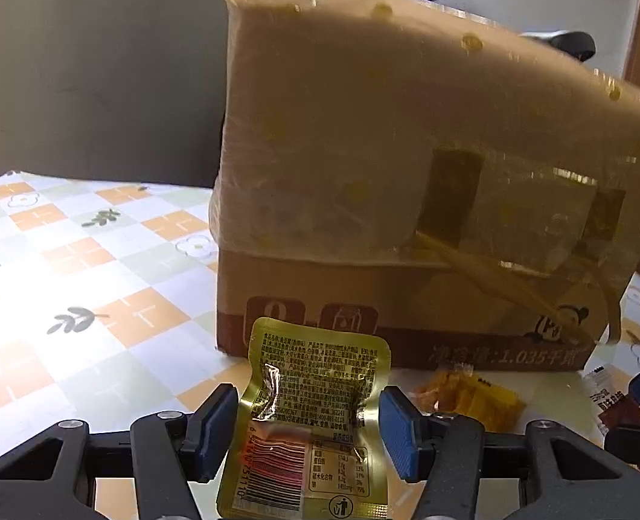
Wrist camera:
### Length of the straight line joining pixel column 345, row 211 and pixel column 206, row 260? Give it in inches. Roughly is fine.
I'd say 8 inches.

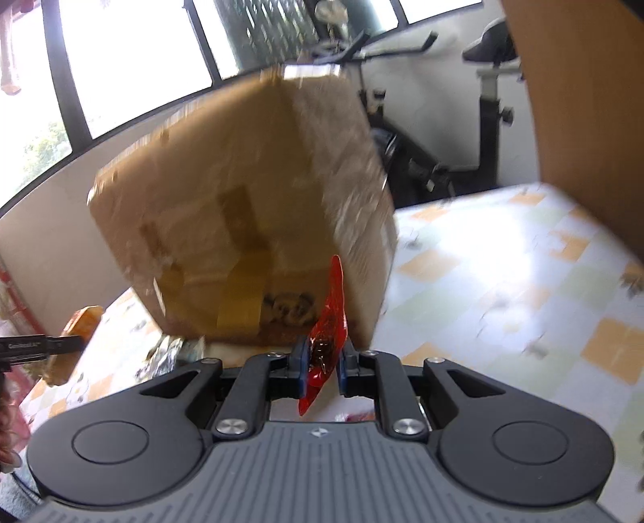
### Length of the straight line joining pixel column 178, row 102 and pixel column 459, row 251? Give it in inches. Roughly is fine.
I'd say 57 inches.

